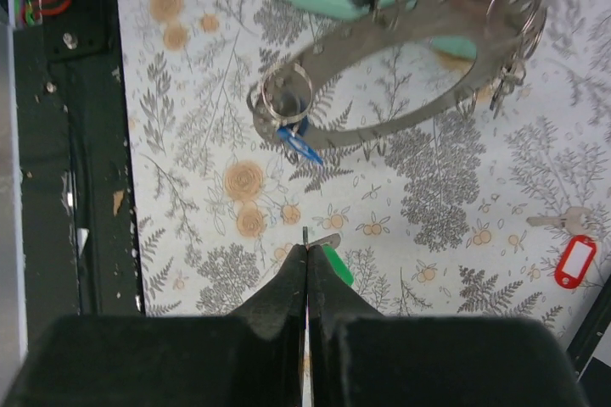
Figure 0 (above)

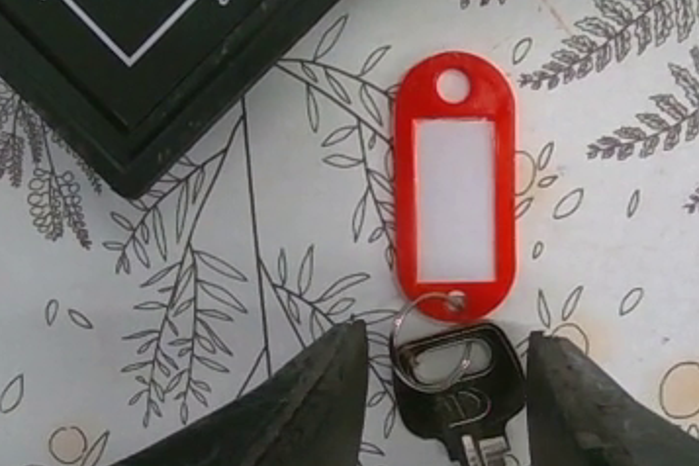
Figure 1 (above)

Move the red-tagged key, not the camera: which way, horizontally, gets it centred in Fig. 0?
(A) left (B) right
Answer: (A)
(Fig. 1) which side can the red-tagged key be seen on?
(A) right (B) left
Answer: (A)
